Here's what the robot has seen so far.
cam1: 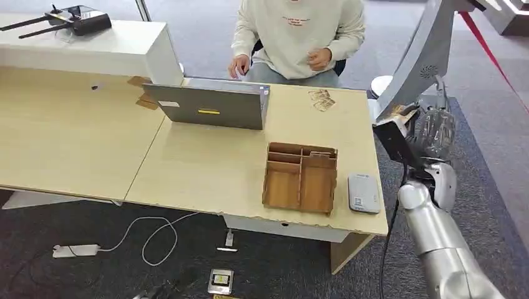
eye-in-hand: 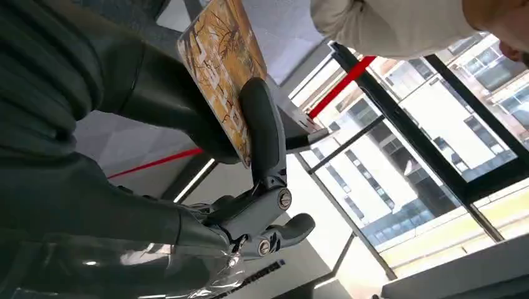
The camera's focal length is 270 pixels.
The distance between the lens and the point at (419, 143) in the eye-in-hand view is 10.2 feet.
